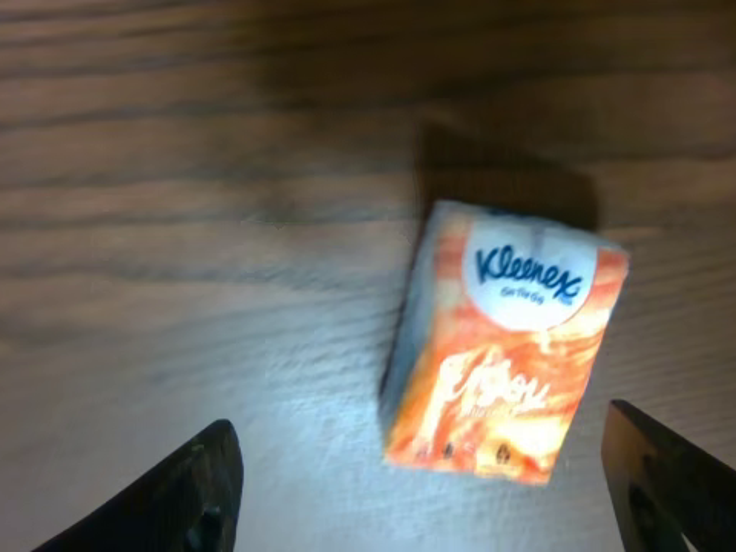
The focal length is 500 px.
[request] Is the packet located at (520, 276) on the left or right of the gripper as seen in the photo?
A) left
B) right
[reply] B
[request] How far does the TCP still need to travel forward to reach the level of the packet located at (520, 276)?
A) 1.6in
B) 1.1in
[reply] A
